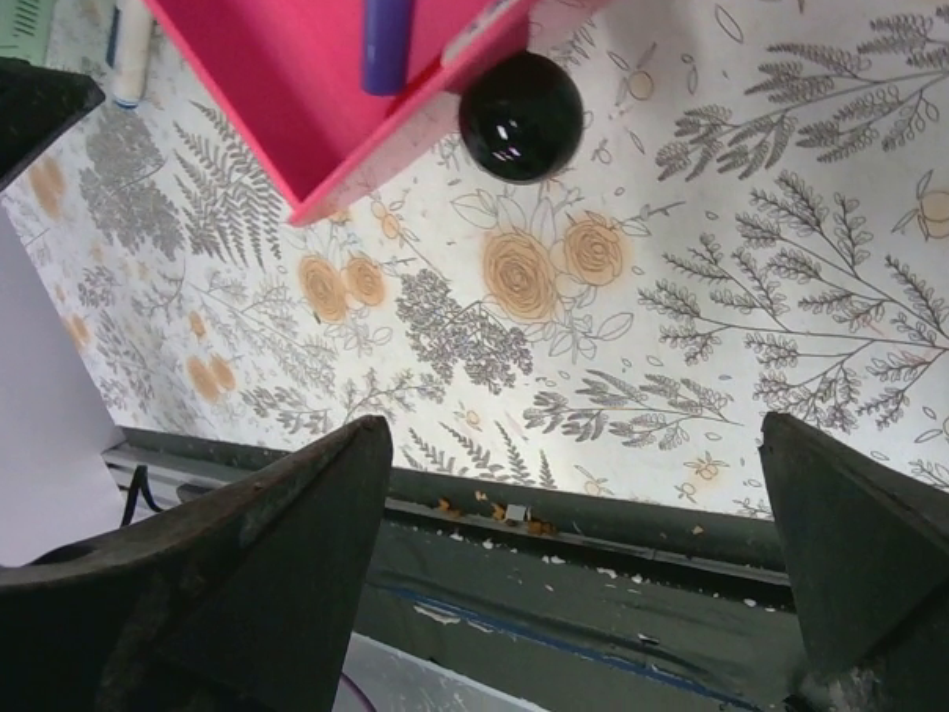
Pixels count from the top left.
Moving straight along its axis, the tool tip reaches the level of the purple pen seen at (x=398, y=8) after 101 millimetres.
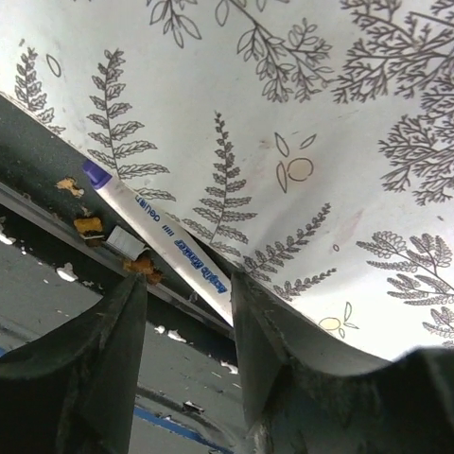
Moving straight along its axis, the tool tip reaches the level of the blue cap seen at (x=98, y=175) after 10 millimetres.
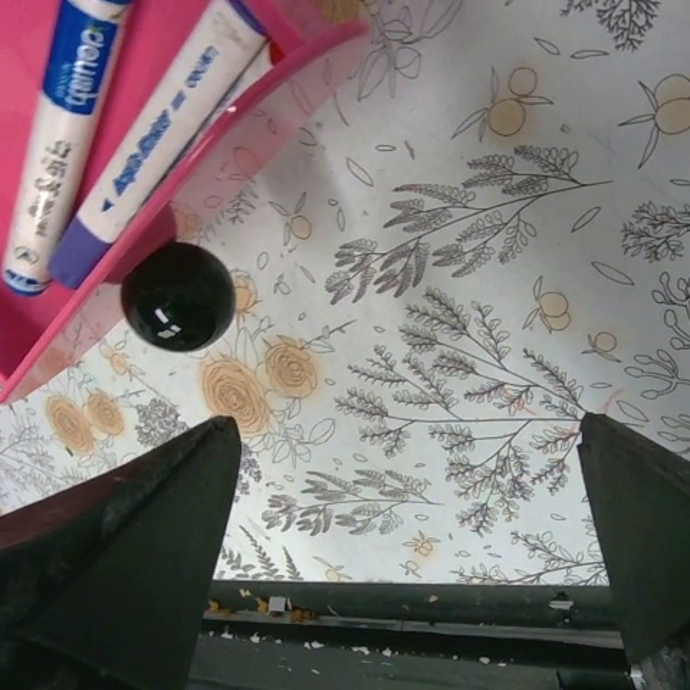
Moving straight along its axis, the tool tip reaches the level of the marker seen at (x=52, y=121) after 68 millimetres.
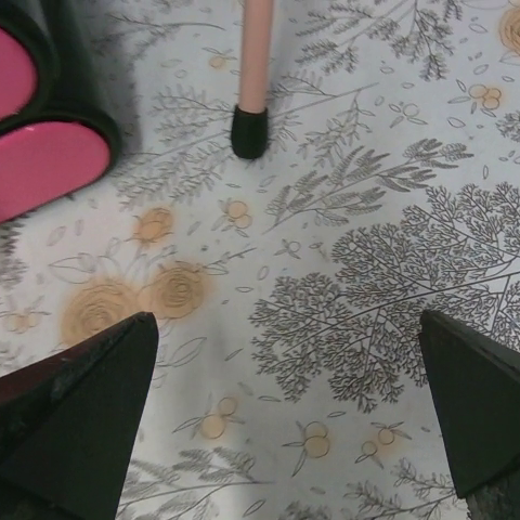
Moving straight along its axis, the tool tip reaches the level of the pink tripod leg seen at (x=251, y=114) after 121 millimetres.
